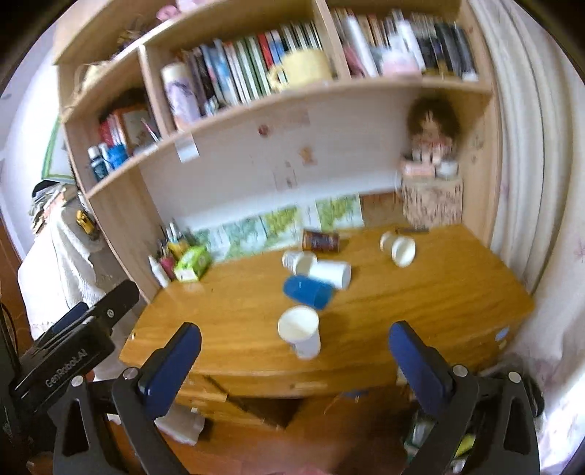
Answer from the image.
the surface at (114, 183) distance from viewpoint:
56.4 cm.
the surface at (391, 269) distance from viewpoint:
54.2 cm.
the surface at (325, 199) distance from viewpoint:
76.0 cm.
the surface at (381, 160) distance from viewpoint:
66.5 cm.
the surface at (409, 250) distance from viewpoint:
53.1 cm.
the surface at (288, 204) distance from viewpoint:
77.7 cm.
